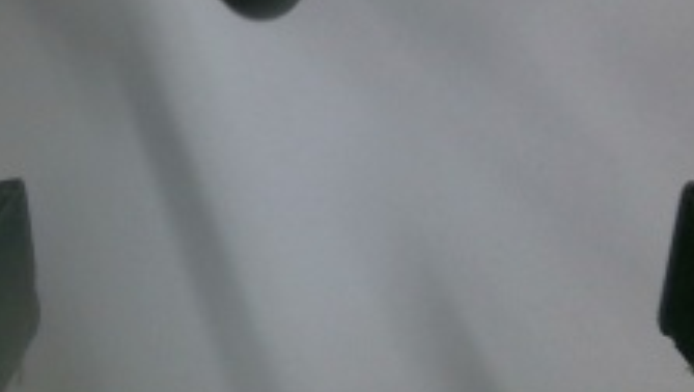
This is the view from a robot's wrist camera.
Compute the depth of the spot at pixel 636,231 in camera coordinates. Tell me briefly.
It's roughly 0.185 meters from the lens.

How far away from the viewer does the spot at pixel 110,110 sit? Tell me briefly.
The depth is 0.212 meters.

what is distance of the spot at pixel 536,247 to the camera
Tell me briefly.
The spot at pixel 536,247 sits about 0.185 meters away.

How far apart, point to point, are the spot at pixel 636,231 and the spot at pixel 144,384? Tell me briefly.
Looks like 0.135 meters.

